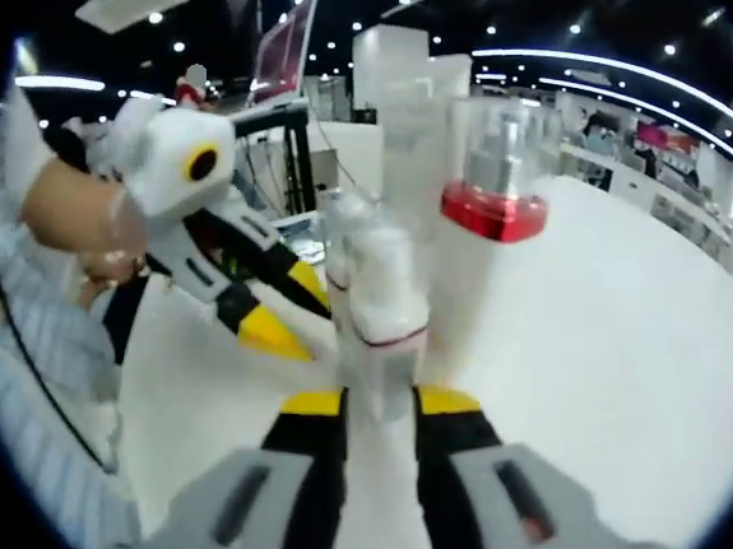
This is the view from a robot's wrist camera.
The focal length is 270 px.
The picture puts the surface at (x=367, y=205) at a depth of 10.7cm.
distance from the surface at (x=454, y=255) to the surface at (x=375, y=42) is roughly 441.0cm
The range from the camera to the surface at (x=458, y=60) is 8.1cm.
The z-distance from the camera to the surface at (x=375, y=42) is 285.3cm.
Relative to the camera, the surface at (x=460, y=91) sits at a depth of 8.8cm.
